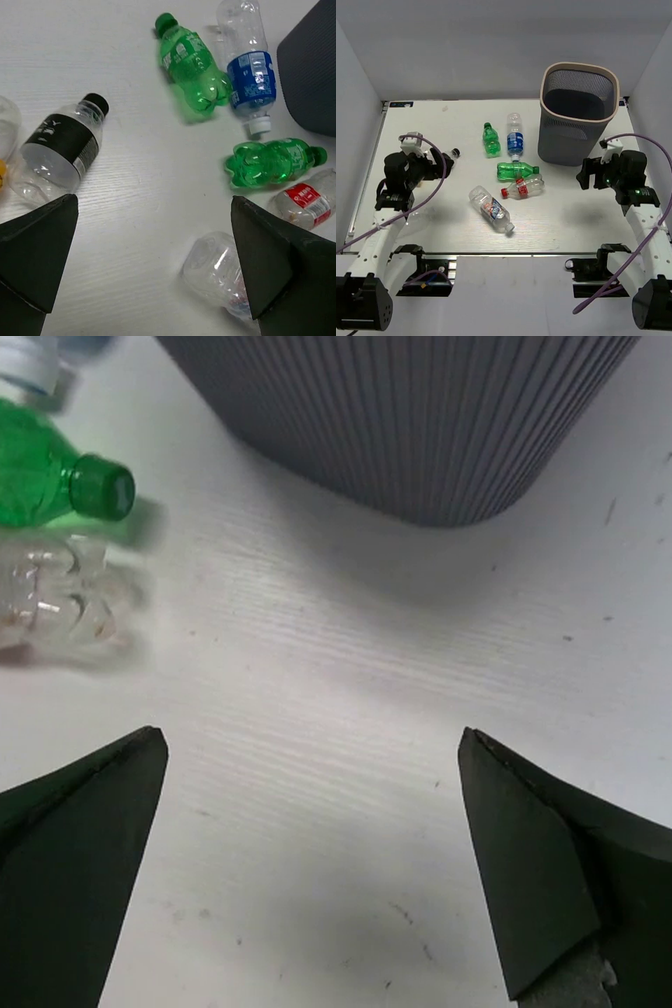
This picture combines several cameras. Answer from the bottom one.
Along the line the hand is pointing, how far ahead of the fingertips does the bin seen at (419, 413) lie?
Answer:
7.9 centimeters
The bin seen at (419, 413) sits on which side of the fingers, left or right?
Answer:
Right
